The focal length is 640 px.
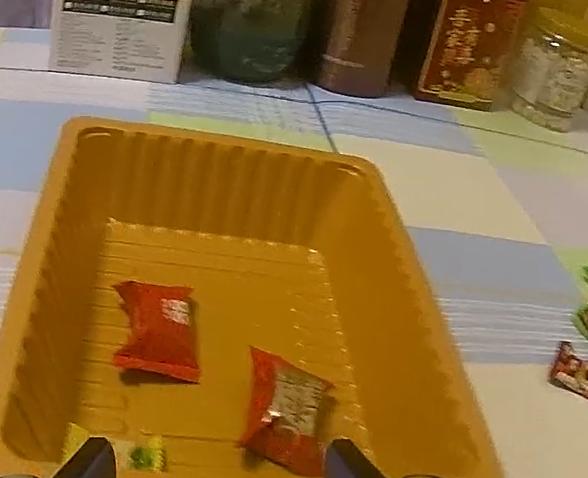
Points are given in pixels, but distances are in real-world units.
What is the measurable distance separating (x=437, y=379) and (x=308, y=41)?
495mm

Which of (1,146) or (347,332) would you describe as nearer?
(347,332)

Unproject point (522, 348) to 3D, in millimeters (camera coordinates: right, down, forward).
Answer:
(160, 73, 419)

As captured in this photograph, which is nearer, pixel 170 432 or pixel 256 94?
pixel 170 432

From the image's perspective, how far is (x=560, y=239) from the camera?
555 mm

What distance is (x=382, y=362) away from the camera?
1.133 feet

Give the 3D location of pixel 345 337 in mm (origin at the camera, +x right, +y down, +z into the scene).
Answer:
(32, 60, 387)

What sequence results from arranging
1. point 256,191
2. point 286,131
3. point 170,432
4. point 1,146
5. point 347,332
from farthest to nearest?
1. point 286,131
2. point 1,146
3. point 256,191
4. point 347,332
5. point 170,432

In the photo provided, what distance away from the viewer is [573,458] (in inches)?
13.63

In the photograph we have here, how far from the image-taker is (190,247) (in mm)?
421

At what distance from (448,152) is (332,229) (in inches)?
9.96

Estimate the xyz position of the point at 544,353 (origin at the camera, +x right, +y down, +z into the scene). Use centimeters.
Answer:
(17.9, 7.7, 42.1)

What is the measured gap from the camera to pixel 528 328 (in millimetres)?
438

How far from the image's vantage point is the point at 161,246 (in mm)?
415

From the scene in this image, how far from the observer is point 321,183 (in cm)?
43.9

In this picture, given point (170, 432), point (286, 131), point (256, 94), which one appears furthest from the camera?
point (256, 94)

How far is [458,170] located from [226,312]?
32.8 cm

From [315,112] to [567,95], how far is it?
0.35 m

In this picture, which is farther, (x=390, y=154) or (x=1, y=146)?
(x=390, y=154)

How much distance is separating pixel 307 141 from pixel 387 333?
0.29 metres

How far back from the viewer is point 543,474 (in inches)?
13.11

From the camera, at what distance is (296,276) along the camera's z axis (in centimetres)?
42.8

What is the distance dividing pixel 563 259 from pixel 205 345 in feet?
1.12
